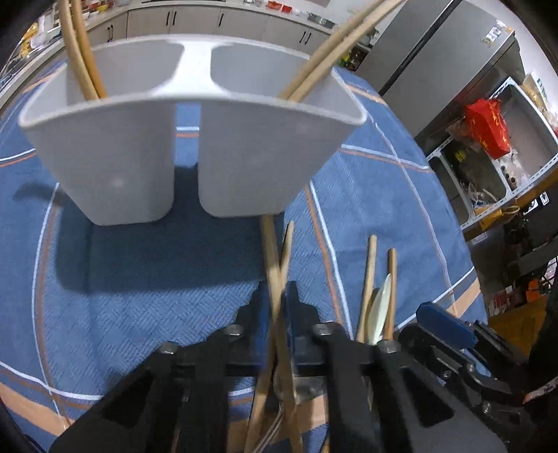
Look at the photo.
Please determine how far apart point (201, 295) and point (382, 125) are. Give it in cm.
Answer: 37.5
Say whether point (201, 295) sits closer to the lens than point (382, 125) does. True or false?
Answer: true
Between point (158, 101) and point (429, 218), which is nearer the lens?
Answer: point (158, 101)
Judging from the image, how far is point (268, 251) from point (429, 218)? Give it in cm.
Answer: 24.1
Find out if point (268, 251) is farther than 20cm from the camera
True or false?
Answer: false
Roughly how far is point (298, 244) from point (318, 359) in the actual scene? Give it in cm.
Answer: 9.1
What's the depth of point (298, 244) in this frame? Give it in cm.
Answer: 15.1
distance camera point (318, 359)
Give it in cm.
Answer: 6.8
